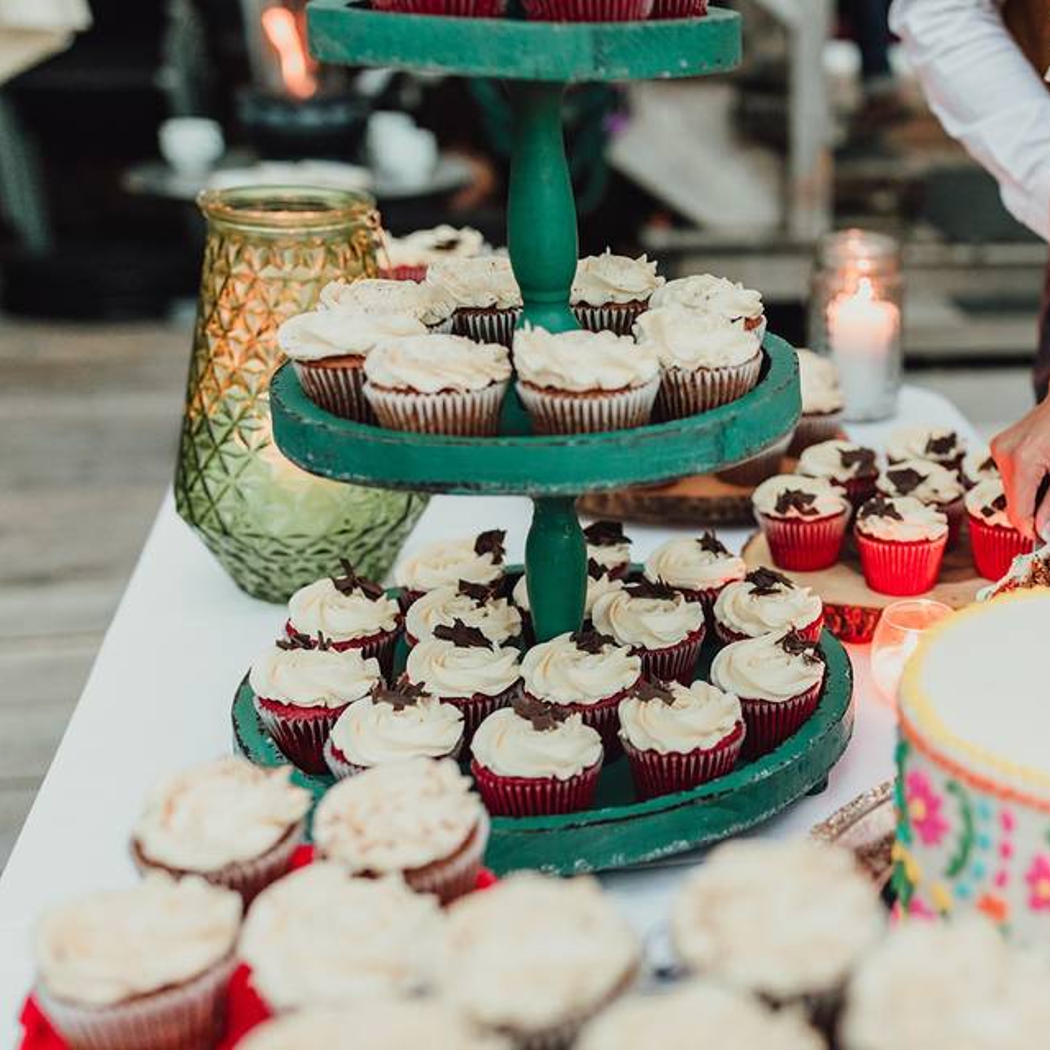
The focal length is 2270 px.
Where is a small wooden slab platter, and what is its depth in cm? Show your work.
Position in the image: (870, 602)
Edges: (745, 563), (988, 586)
Size in pixels = √((988 − 745)² + (586 − 563)²) = 244 px
Real size ≈ 14.7 cm
Distance from the camera = focal length × real size ÷ size in pixels = 2270 × 14.7 ÷ 244 = 136.8 cm
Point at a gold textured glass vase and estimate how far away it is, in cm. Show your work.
Position in the image: (235, 394)
Edges: (264, 187), (281, 601)
Size in pixels = √((281 − 264)² + (601 − 187)²) = 414 px
Real size ≈ 24.2 cm
Distance from the camera = focal length × real size ÷ size in pixels = 2270 × 24.2 ÷ 414 = 132.7 cm
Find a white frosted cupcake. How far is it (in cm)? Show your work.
Position in the image: (778, 921)
Edges: (673, 911), (883, 927)
Size in pixels = √((883 − 673)² + (927 − 911)²) = 211 px
Real size ≈ 7.8 cm
Distance from the camera = focal length × real size ÷ size in pixels = 2270 × 7.8 ÷ 211 = 83.9 cm
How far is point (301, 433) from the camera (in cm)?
103.3
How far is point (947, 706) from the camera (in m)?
0.911
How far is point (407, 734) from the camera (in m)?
1.070
